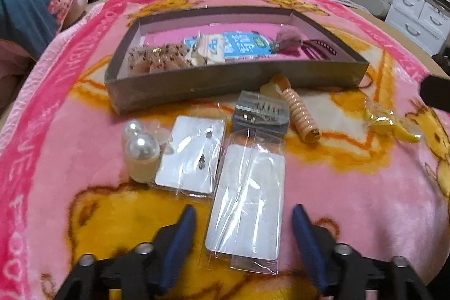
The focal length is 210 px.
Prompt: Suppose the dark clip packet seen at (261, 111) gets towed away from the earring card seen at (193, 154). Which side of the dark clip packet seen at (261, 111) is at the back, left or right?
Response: left

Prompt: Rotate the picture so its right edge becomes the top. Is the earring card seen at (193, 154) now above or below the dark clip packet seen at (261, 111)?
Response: below

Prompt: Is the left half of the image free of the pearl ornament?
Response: no

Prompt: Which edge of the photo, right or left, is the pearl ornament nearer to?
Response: left

